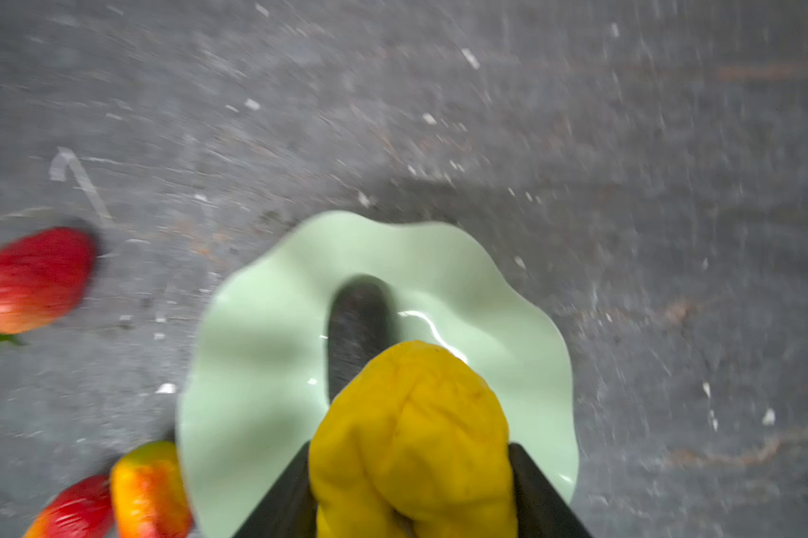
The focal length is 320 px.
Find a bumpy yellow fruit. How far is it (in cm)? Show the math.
Location: (408, 449)
Opposite edges: (310, 450), (507, 450)
Apparent size = 507 - 310 = 197 px
Real size ~ 4.9 cm
Distance = focal length * real size / apparent size = 320 * 4.9 / 197 = 8.0 cm
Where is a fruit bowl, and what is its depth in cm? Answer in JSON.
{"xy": [253, 404], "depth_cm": 20.5}
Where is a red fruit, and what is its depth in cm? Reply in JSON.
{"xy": [48, 282], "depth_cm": 22.2}
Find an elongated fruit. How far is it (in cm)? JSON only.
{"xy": [73, 522], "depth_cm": 22.1}
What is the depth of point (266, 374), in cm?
21.2
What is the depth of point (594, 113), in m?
0.235
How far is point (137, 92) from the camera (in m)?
0.245
